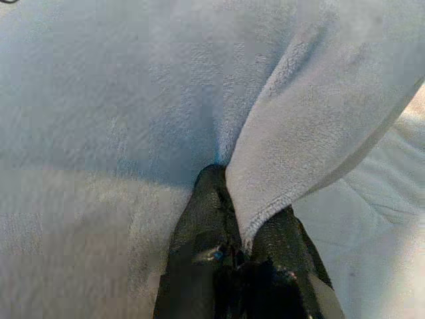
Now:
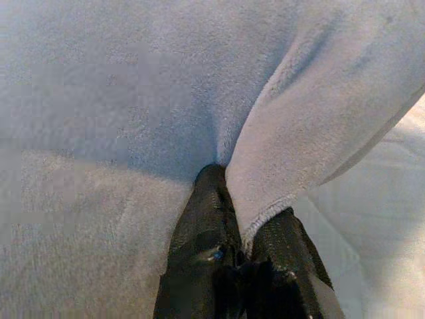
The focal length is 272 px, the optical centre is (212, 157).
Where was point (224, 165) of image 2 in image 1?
moved
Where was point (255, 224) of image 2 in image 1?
moved
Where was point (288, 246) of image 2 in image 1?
on the gripper
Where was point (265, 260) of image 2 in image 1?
on the gripper
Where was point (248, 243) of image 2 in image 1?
moved
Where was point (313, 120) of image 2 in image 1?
moved
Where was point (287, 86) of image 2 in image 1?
moved
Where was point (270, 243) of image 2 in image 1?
on the gripper
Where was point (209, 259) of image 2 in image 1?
on the gripper
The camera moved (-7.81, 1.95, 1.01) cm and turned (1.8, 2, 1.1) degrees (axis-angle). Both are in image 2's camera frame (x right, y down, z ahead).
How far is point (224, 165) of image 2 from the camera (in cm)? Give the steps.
Match in image 1: it moved, so can't triangulate
Estimated depth ≈ 9.3 cm
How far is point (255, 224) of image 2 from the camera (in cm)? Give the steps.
Match in image 1: it moved, so can't triangulate
Estimated depth ≈ 6.5 cm
